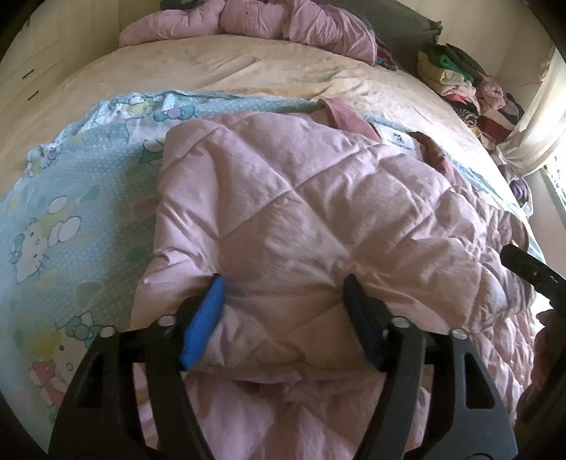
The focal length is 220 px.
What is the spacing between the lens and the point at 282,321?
0.091 metres

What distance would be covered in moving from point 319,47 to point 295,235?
1.122m

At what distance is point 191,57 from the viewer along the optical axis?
0.462m

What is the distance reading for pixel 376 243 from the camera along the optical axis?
4.56 inches

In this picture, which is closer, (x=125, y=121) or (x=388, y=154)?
(x=388, y=154)

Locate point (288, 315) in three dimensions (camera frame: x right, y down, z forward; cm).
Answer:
(0.3, 4.0, 9.2)

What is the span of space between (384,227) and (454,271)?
0.178 feet

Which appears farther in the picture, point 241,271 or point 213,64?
point 213,64

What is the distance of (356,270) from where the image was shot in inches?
4.26

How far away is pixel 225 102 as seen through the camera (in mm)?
240

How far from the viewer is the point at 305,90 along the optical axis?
377 mm

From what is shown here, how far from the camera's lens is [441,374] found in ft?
0.152

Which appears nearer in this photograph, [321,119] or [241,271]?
[241,271]

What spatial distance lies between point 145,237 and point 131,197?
5.0cm

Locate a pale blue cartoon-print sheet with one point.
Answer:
[70,198]

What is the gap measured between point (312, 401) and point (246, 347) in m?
0.057

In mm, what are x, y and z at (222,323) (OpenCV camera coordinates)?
(-27, 44, 88)

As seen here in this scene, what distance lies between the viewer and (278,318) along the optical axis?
91 millimetres
